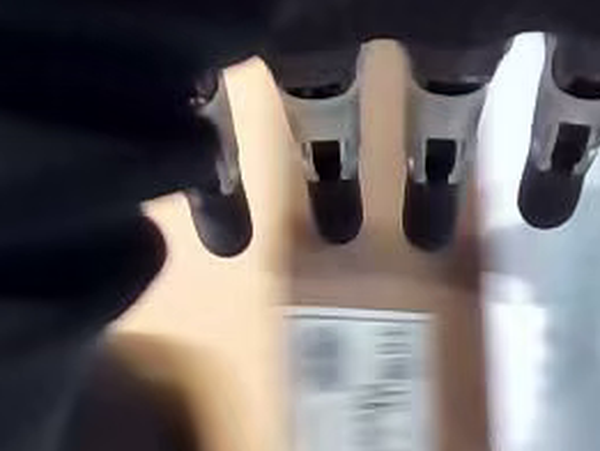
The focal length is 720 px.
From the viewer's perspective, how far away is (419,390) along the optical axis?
0.632 ft

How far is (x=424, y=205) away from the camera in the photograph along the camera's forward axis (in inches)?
6.99

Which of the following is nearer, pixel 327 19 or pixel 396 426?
pixel 327 19

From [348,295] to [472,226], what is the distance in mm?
48

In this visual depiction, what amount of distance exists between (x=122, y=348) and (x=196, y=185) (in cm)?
13.9

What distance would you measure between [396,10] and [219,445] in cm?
13.1

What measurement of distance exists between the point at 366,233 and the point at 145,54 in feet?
0.43

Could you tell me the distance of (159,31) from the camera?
0.217 ft

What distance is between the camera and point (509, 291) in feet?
0.70

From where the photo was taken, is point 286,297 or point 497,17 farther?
point 286,297

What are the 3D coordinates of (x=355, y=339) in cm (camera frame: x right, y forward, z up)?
(1.4, 18.6, -3.0)

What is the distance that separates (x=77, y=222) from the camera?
0.07m

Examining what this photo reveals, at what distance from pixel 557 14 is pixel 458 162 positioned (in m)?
0.07

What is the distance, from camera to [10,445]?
85 millimetres

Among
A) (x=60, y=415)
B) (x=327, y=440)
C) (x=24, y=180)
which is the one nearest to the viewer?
(x=24, y=180)

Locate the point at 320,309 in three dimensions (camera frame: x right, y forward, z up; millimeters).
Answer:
(5, 183, -22)

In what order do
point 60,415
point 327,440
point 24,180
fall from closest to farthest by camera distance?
point 24,180
point 60,415
point 327,440

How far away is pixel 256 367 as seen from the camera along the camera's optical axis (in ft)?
0.59

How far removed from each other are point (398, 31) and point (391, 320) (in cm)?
10.8

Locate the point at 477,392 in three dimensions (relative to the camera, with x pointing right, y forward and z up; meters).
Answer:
(0.052, 0.205, -0.049)

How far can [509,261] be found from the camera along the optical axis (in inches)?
8.50

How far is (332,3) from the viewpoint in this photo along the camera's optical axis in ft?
0.29
